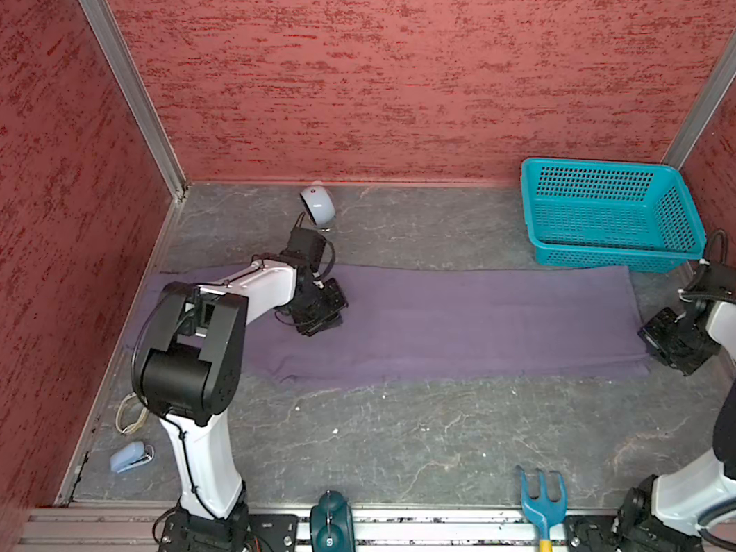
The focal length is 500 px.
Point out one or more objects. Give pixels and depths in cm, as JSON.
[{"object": "teal alarm clock", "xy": [332, 524], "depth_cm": 70.2}, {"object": "teal plastic basket", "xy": [632, 216], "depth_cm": 117.9}, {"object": "white egg-shaped timer", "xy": [316, 200], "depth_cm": 109.5}, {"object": "blue garden fork yellow handle", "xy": [546, 511], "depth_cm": 76.5}]
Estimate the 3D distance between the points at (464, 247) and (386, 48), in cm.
45.2
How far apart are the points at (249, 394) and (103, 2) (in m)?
0.757
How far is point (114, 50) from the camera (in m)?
0.966
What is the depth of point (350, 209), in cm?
119.2
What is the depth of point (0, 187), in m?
0.714
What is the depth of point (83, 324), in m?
0.906
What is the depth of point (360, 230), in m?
1.154
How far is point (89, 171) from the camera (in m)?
0.924
